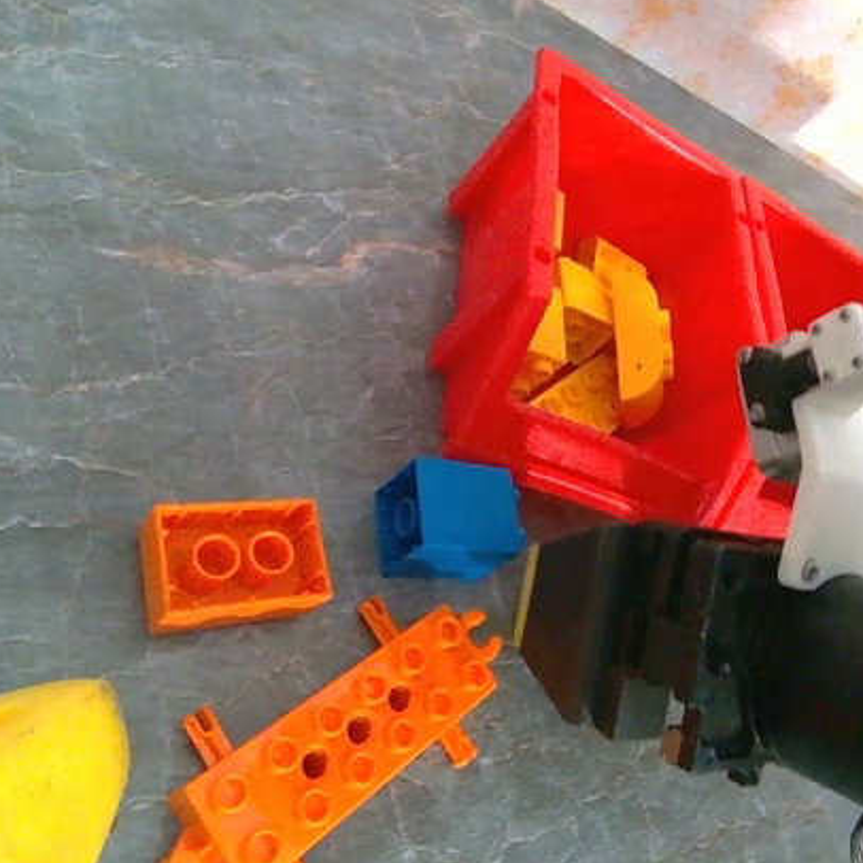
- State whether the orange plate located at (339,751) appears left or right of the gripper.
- left
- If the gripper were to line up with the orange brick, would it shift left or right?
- left
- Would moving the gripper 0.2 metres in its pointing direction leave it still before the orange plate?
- nope
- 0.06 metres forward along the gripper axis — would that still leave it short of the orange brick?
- yep
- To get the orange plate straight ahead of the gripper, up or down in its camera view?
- down
